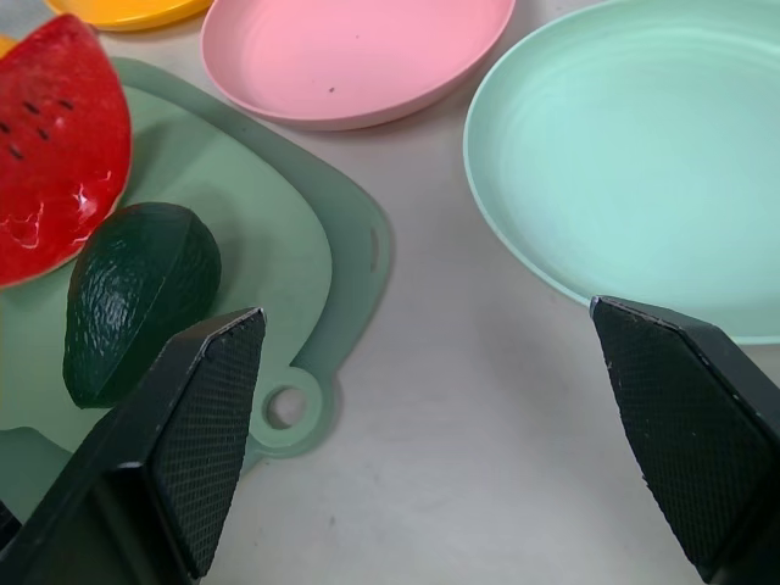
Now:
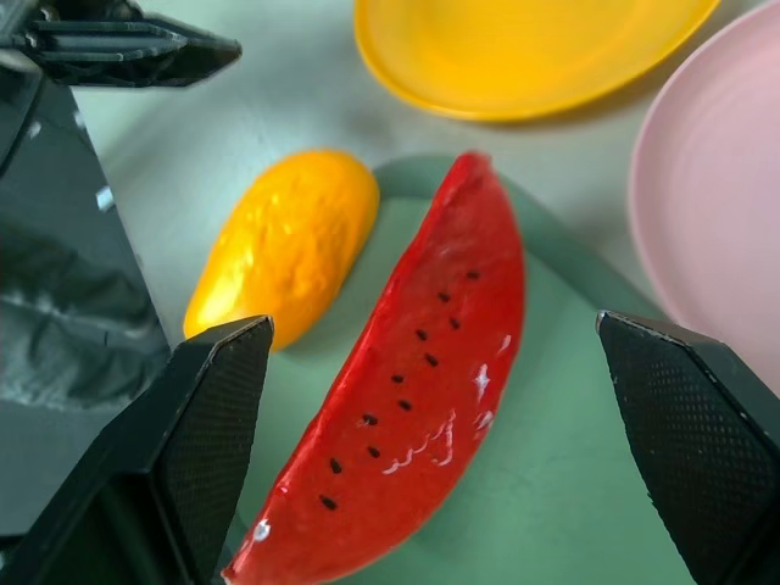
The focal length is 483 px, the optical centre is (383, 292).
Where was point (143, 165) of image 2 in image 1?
out of view
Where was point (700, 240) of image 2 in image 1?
[261, 72]
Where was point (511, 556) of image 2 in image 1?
hidden
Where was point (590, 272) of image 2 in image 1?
[195, 104]
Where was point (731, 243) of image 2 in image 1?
[279, 70]
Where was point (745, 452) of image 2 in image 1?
on the gripper
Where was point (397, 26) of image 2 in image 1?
out of view
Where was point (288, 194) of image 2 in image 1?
out of view
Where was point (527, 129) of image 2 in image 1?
[167, 38]
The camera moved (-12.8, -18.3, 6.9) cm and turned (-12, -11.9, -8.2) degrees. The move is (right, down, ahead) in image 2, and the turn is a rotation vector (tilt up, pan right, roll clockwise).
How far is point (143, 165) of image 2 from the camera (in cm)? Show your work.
In image 1: out of view, so can't triangulate
Estimated depth ~ 35.2 cm
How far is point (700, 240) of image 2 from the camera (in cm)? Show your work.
In image 1: (261, 72)
Lens distortion: small
With the camera's turn undone = (261, 72) rotated by (12, 11.9, 8.2) degrees = (398, -67)
Parallax in y = -67 - 240 = -307 px
Pixels from centre = -67 - 292 = -359 px
Depth = (focal length * move down - pixels from centre * move ahead) / parallax = (483 * (-18.3) - (-359) * 6.9) / (-307) = (-8838.9 - (-2477.1)) / (-307) = -6361.8 / (-307) = 20.7 cm
